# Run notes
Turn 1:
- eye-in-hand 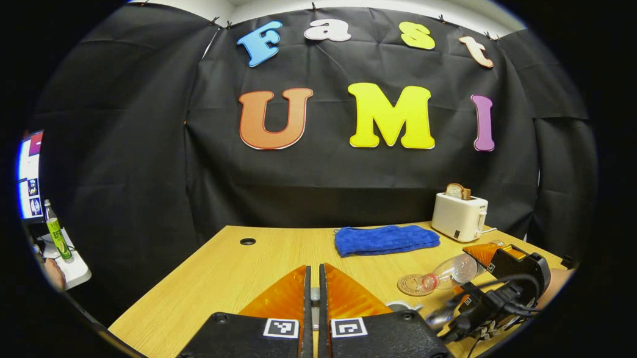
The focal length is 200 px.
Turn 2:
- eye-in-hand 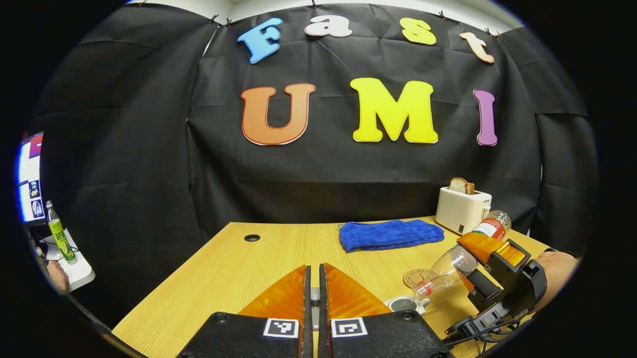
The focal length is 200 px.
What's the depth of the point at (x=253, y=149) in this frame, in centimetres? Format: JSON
{"value_cm": 71.6}
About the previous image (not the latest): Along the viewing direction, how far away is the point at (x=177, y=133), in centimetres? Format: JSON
{"value_cm": 64.1}
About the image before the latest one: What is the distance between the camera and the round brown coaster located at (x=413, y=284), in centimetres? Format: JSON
{"value_cm": 34.3}
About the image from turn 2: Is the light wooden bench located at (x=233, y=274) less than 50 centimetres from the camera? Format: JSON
{"value": true}
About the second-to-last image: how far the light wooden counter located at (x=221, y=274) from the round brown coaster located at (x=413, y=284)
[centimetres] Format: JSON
{"value_cm": 45.0}
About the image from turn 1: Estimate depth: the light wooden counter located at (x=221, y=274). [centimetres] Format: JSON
{"value_cm": 37.0}
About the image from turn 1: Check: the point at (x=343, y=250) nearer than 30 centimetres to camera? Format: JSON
{"value": false}
